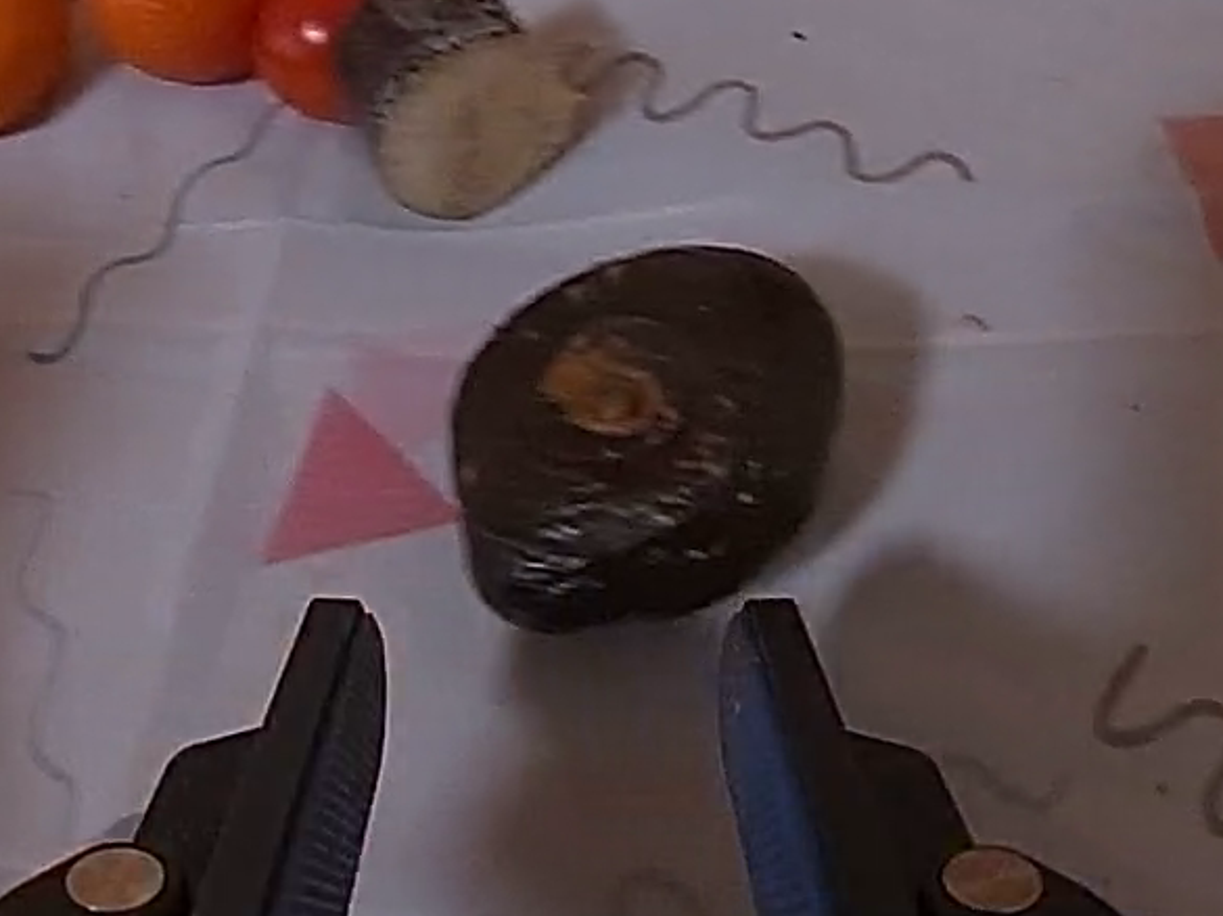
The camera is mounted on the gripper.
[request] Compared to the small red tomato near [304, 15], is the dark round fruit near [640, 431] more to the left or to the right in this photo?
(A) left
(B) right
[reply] B
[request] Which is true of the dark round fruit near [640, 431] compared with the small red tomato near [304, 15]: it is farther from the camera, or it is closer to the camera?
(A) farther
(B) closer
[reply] B
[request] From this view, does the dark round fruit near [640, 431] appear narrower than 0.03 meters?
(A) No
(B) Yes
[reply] A
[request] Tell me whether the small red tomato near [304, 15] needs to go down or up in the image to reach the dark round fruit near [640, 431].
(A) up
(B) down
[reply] B
